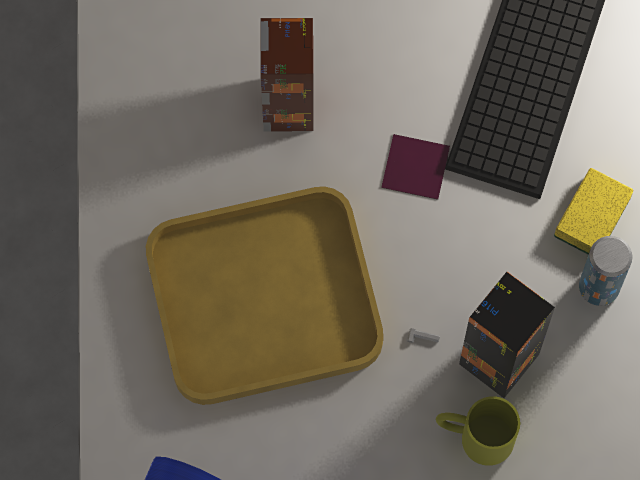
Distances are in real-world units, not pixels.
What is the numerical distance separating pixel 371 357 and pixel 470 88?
399 millimetres

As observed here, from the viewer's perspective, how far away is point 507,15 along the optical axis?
3233 millimetres

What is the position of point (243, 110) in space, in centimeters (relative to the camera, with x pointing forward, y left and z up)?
(320.8, 10.1, 17.0)

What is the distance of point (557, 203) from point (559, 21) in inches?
9.84

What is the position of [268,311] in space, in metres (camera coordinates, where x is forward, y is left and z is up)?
(3.119, 0.066, -0.091)

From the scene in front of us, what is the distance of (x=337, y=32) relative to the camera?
3.243m

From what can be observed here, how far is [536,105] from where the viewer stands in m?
3.193

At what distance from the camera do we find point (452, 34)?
324.2 cm

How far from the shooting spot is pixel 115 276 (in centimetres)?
313.6

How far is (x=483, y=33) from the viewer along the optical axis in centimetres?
324.3

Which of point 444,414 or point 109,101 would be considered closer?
point 444,414

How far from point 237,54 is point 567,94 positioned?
1.440ft

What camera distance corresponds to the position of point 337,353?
122.12 inches

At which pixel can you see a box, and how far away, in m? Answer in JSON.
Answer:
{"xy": [287, 74], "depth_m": 3.010}

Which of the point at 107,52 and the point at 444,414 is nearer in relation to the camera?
the point at 444,414

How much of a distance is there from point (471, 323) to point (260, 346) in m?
0.322

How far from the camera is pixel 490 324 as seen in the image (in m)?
2.896
